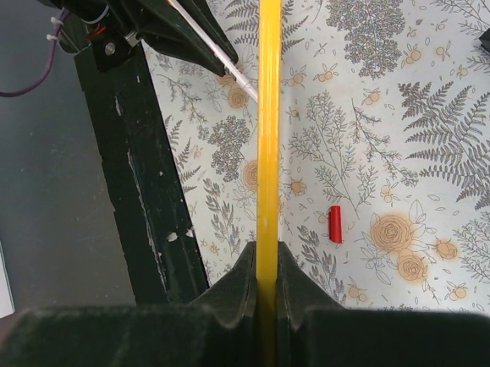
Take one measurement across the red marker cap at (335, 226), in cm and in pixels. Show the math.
Physical size: about 4.1 cm
Edges: (335, 205), (335, 242)
Apparent size = 242 - 205 = 37 px
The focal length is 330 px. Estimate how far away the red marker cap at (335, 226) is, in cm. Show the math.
Depth = focal length * physical size / apparent size = 330 * 4.1 / 37 = 36.6 cm
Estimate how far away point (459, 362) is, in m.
0.031
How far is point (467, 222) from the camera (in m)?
0.336
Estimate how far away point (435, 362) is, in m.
0.031
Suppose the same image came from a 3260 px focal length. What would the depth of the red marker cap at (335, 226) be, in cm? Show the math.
Depth = focal length * physical size / apparent size = 3260 * 4.1 / 37 = 361.2 cm
